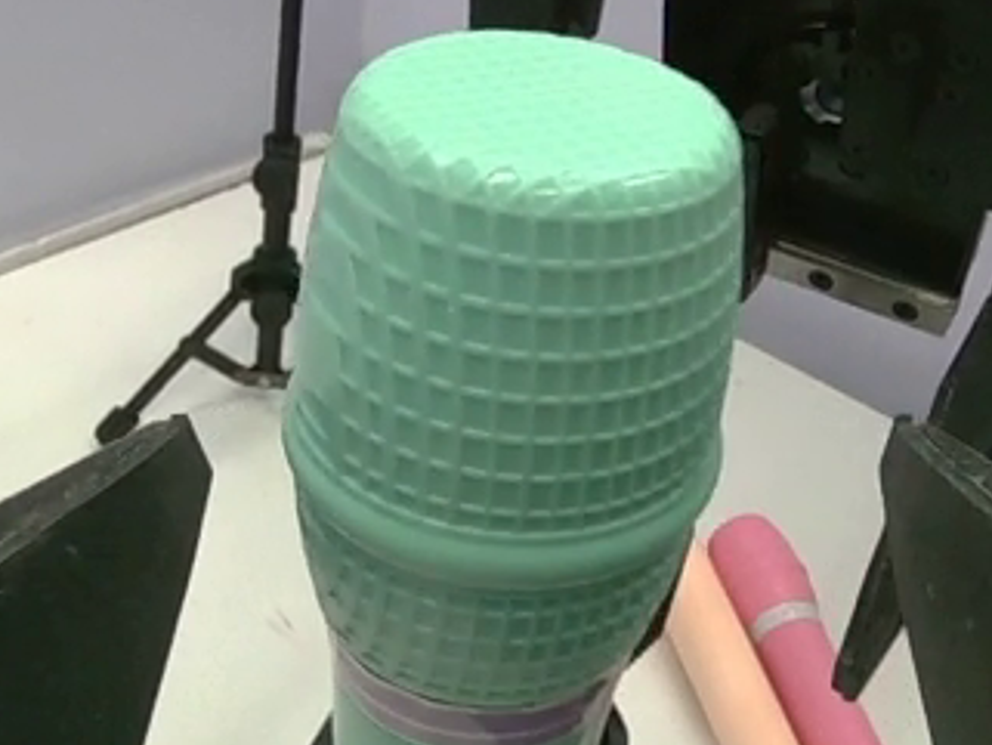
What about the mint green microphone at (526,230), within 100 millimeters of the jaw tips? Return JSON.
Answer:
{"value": true}
